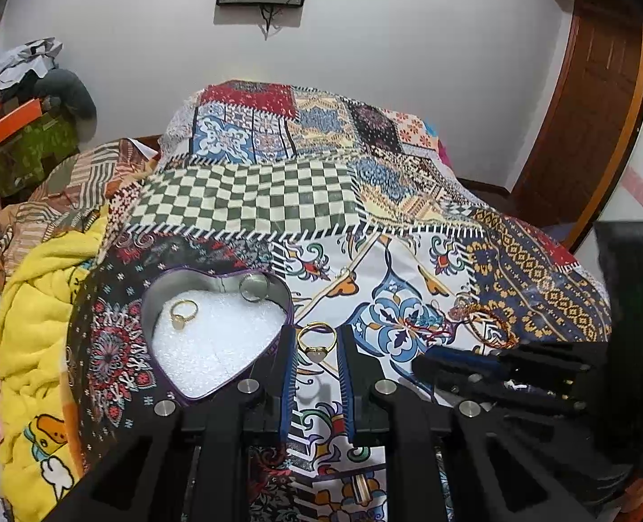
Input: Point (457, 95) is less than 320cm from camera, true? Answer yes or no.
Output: Yes
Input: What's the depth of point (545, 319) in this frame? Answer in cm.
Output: 21cm
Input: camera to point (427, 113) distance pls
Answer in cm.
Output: 146cm
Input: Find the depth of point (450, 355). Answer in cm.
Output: 15cm
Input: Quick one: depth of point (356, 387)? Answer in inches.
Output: 3in
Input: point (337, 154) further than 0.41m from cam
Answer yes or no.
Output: Yes
